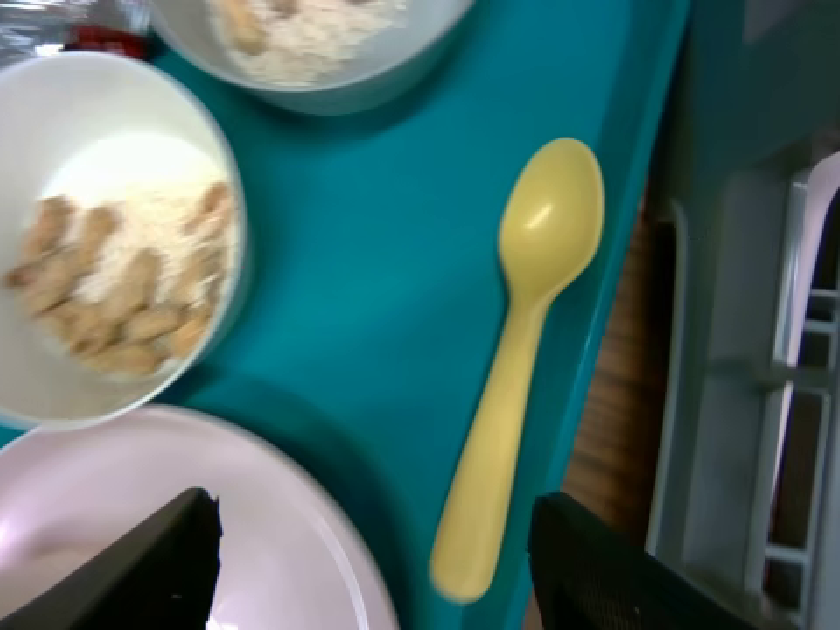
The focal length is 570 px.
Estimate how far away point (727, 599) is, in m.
0.133
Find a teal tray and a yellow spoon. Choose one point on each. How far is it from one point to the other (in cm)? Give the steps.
Teal tray: at (345, 370), depth ≈ 21.1 cm
Yellow spoon: at (555, 209), depth ≈ 19.4 cm
Difference in the image plane ≈ 9.2 cm
Depth difference = 21.1 - 19.4 = 1.7 cm
Total distance = sqrt(difference in the image plane^2 + depth difference^2) = sqrt(9.2^2 + 1.7^2) = 9.4 cm
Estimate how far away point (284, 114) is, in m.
0.223
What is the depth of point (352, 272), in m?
0.214
